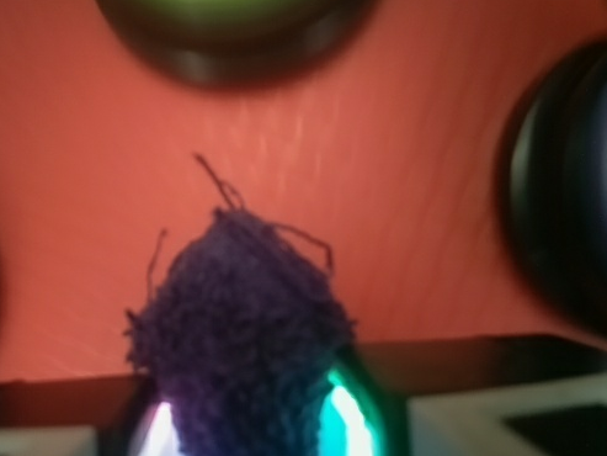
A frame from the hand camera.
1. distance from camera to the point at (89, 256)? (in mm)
approx. 115 millimeters
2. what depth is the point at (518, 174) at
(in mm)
approx. 117 millimeters
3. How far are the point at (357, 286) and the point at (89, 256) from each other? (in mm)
approx. 80 millimeters
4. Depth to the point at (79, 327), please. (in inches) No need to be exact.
approx. 4 inches
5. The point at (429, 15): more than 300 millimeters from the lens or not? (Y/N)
N
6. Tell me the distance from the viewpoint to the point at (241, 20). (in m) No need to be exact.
approx. 0.10 meters
